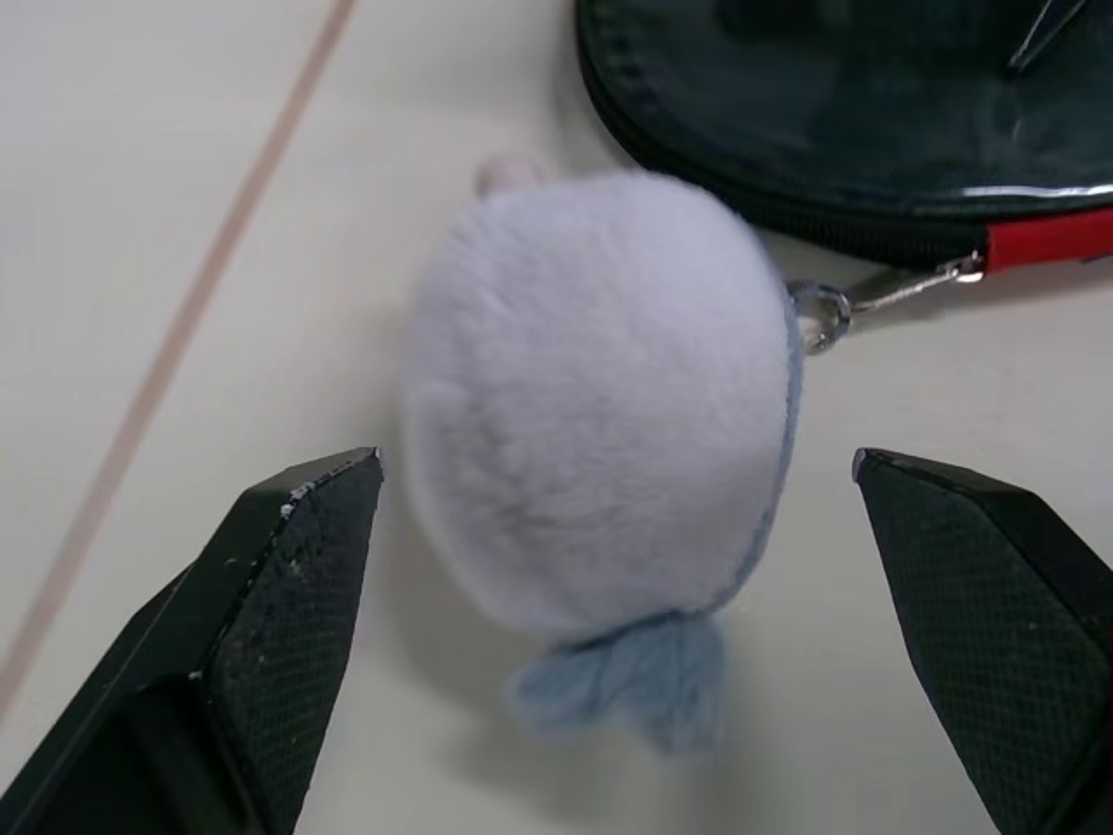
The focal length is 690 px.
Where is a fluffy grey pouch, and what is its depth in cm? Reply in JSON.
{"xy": [593, 399], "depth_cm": 9.5}
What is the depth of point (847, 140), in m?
0.16
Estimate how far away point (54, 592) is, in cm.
15.7
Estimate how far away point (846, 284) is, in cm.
15.7
